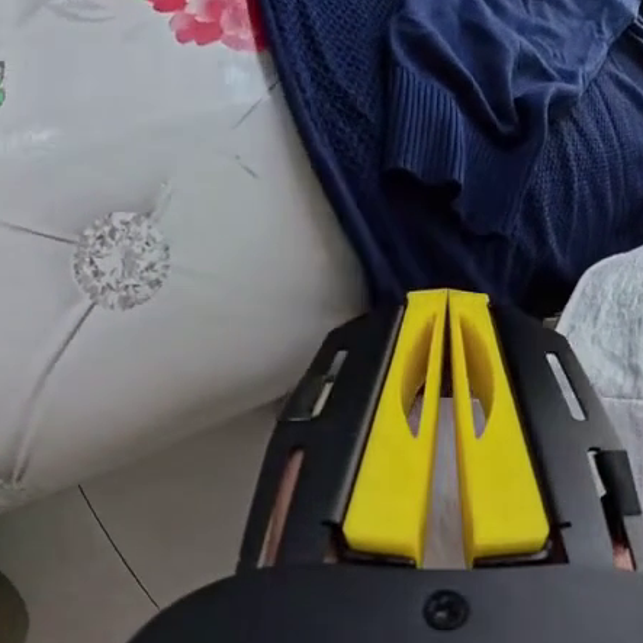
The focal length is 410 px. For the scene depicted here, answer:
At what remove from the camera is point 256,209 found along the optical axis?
0.164m

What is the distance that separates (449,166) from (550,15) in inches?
8.92

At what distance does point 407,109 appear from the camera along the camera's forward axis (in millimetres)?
175

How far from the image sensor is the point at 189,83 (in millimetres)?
159

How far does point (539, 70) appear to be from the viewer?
21.5 cm

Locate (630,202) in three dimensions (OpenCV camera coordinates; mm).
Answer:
(261, -104, 271)

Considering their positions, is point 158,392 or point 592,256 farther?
point 592,256

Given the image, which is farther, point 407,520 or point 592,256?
point 592,256

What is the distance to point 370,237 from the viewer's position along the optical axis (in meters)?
0.178

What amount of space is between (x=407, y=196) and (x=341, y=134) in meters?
0.042

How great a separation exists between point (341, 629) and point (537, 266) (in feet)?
0.779

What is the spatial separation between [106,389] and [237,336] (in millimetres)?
56

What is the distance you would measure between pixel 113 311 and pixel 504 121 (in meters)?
0.216

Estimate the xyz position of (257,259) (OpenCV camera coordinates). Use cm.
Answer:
(-2.6, -2.4, 16.5)

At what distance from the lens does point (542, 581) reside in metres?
0.045

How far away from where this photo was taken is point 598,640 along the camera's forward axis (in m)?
0.036

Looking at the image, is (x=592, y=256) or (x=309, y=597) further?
(x=592, y=256)

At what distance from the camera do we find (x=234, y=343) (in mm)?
166

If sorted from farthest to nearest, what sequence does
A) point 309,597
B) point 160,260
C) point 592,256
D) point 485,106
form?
point 592,256 → point 485,106 → point 160,260 → point 309,597

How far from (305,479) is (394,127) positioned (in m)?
0.159

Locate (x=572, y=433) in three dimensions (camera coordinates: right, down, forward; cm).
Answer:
(4.8, 2.3, 6.8)

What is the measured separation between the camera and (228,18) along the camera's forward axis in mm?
167

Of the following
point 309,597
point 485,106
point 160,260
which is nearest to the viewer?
point 309,597
